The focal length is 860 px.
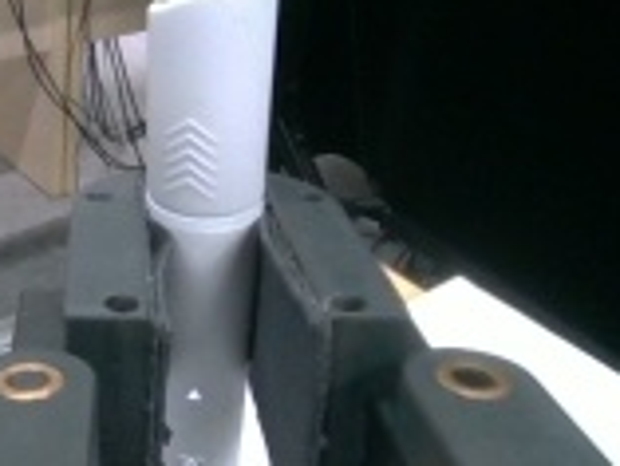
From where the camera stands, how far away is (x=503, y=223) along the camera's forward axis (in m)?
1.475

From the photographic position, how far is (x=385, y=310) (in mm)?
81

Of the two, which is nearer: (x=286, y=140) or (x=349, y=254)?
(x=349, y=254)

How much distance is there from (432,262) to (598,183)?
0.351m

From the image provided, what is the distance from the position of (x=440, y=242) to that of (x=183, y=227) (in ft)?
4.953

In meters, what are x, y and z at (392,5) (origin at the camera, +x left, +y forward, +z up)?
(-0.134, 1.517, 0.388)

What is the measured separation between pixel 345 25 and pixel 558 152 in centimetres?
41.0

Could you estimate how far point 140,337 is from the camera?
0.077 meters

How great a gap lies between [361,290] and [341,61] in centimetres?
150.6

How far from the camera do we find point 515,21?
4.433 feet

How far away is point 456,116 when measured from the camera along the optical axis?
1478 mm

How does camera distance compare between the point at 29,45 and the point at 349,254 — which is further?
the point at 29,45

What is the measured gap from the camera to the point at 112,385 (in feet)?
0.255

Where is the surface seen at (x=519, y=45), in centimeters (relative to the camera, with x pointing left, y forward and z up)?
(-29.9, 136.0, 27.9)

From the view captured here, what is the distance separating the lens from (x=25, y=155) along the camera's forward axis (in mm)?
1746

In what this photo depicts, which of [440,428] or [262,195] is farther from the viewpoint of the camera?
[262,195]

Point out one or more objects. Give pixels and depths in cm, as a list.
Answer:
- barrel (215,317): 10.1 cm

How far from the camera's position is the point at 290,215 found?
3.98 inches
